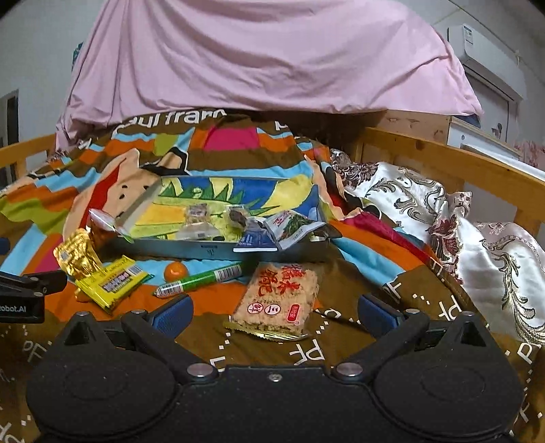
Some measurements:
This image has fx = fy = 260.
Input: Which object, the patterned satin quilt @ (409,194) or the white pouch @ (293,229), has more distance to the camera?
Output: the patterned satin quilt
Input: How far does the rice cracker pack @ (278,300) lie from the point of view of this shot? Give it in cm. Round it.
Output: 25cm
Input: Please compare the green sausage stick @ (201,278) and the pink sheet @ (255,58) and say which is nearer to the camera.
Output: the green sausage stick
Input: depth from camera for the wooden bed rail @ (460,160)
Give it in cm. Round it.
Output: 37cm
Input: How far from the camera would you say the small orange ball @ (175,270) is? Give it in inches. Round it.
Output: 12in
